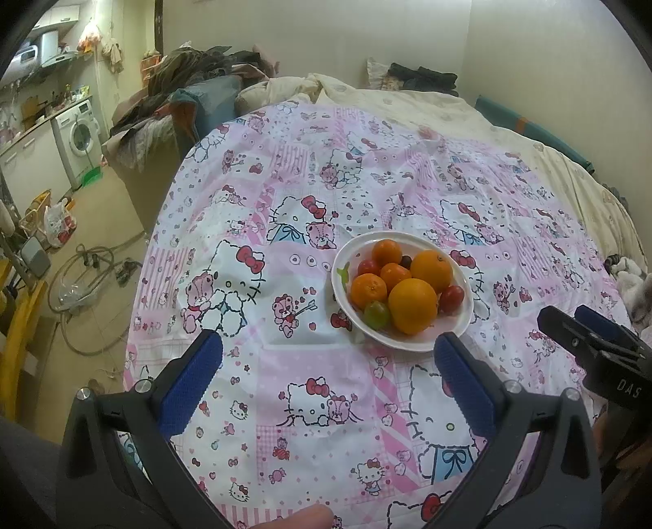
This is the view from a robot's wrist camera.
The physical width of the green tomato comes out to 2.9 cm.
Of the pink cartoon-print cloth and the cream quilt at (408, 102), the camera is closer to the pink cartoon-print cloth.
